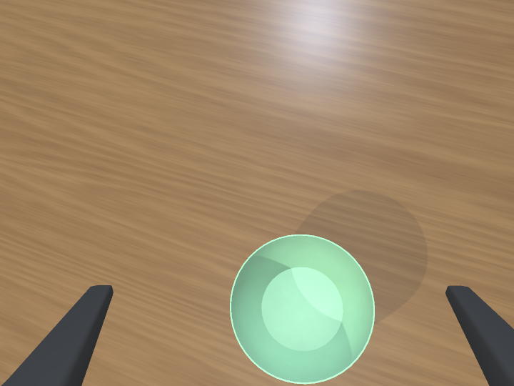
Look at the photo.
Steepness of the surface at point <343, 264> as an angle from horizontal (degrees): 69 degrees
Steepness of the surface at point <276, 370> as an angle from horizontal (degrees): 76 degrees
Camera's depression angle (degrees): 70 degrees
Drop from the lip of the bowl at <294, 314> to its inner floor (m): 0.045 metres
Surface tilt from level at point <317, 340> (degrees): 0 degrees
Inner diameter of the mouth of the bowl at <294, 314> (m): 0.107 metres
